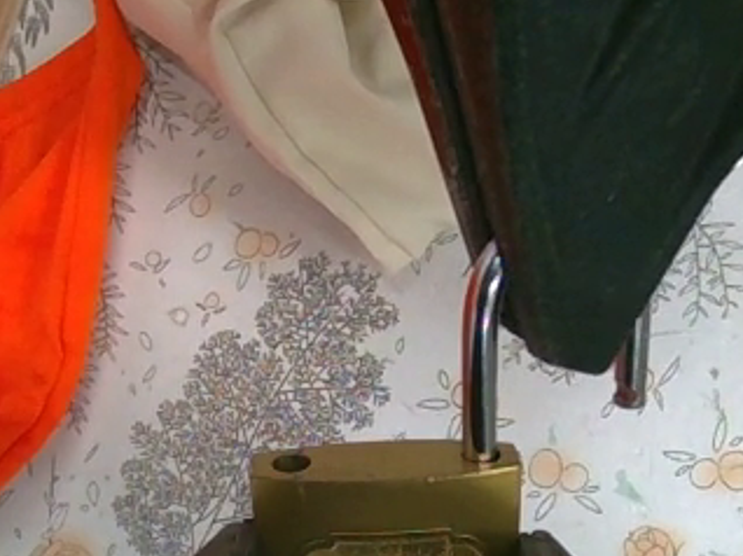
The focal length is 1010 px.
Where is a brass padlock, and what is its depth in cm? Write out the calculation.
Position in the image: (384, 512)
Edge pixels: (250, 476), (515, 449)
Span in pixels = √((515 - 250)² + (476 - 449)²) = 266 px
Real span ≈ 3.6 cm
Distance from the camera = focal length · real span / span in pixels = 1010 · 3.6 / 266 = 13.7 cm
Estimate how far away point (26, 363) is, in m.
0.354
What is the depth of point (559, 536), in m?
0.334
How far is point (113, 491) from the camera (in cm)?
37.0
